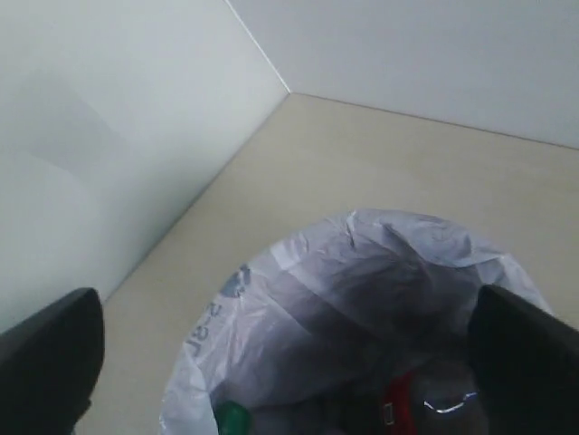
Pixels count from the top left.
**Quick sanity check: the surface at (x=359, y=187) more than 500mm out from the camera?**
Yes

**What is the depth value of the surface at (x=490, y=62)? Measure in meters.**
0.495m

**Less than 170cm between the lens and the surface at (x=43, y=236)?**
Yes

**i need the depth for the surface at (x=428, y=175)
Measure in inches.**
24.3in

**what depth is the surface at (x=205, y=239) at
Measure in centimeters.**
79.7cm

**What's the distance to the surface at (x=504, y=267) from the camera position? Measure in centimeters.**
24.1cm

